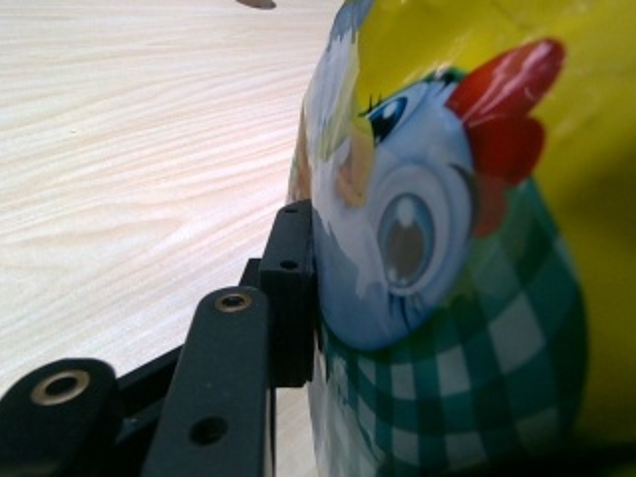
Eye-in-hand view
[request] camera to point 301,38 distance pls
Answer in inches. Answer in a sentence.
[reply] The z-distance from the camera to point 301,38 is 17.4in.
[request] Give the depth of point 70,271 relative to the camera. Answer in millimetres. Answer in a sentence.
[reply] The z-distance from the camera to point 70,271 is 189mm.
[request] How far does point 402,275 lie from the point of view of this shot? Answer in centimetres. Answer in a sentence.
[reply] The depth of point 402,275 is 6.4cm.
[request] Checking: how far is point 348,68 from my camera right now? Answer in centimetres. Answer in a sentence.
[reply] The depth of point 348,68 is 8.5cm.
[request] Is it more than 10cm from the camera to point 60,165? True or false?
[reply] True.
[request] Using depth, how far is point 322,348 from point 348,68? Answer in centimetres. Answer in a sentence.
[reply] Measured in 3D, the distance from point 322,348 to point 348,68 is 5.6cm.
